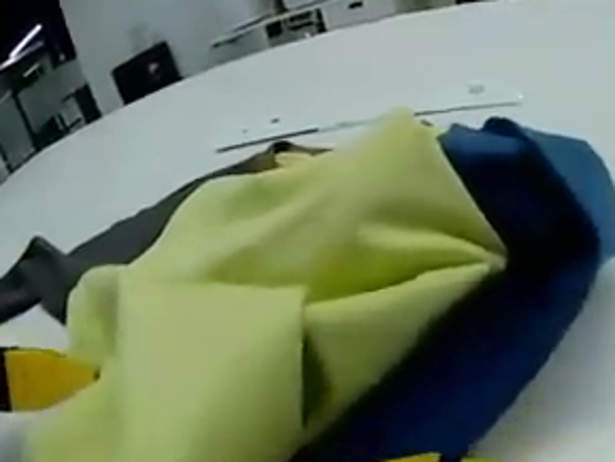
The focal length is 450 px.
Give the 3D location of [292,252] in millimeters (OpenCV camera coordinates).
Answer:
(-6, 8, 167)

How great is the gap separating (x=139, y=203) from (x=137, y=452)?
0.353 m

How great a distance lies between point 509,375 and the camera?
0.393 feet

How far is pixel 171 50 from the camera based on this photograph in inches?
103.63

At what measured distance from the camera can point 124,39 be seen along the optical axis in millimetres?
2644

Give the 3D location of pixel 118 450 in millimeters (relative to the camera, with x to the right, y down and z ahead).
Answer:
(-57, 58, 107)

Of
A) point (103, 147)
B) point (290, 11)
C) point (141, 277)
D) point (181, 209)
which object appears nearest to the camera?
point (141, 277)

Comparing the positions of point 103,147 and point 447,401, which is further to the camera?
point 103,147

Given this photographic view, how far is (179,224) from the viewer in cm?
28.8

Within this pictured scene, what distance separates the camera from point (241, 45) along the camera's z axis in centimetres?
278.2

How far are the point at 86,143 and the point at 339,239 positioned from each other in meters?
1.093

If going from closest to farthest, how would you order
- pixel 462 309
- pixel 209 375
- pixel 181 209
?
pixel 209 375 < pixel 462 309 < pixel 181 209

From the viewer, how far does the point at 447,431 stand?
11.5cm

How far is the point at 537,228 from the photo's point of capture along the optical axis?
14.1 cm

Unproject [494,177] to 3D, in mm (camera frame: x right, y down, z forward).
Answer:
(65, -19, 148)

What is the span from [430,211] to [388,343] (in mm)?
51

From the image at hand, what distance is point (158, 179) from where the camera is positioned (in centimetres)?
46.4

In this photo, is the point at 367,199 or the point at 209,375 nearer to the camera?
the point at 209,375

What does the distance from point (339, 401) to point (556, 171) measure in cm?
10.3

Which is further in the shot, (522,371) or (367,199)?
(367,199)

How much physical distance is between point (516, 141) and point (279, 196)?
147 mm

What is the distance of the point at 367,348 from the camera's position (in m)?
0.127

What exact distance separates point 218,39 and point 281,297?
2.730m
